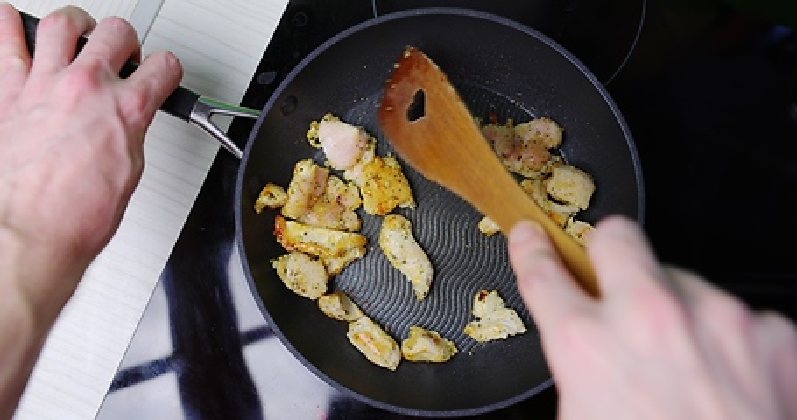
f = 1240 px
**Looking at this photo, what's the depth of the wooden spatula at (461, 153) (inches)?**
30.0

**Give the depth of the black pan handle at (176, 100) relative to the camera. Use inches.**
29.7

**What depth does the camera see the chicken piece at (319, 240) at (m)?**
0.863

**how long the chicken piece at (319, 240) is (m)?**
0.065

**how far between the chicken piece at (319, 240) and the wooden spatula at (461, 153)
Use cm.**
14.9

